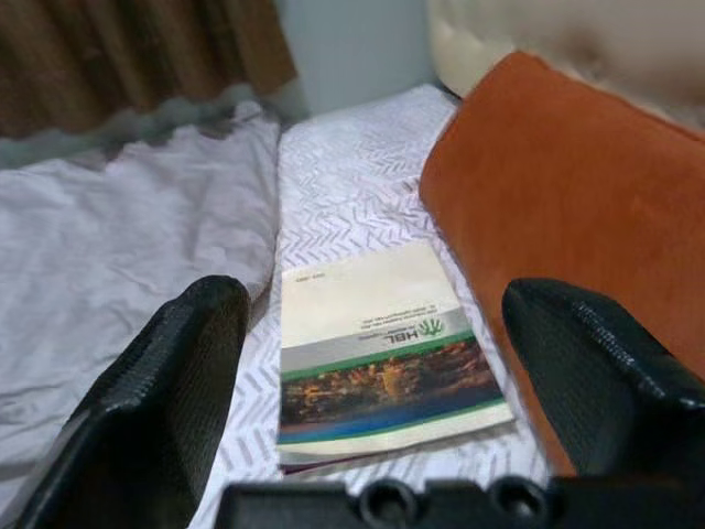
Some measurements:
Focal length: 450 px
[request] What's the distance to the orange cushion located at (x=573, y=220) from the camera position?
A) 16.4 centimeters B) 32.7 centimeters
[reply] B)
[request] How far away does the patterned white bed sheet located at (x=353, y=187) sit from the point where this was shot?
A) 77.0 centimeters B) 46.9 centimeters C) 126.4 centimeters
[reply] A)
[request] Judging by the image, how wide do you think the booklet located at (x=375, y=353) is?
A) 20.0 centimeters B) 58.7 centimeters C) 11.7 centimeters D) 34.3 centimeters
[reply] A)
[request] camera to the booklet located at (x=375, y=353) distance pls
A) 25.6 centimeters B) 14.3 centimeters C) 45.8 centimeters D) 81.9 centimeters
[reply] C)
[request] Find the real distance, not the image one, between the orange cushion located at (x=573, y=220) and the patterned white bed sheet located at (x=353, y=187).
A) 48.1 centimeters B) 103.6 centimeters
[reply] A)
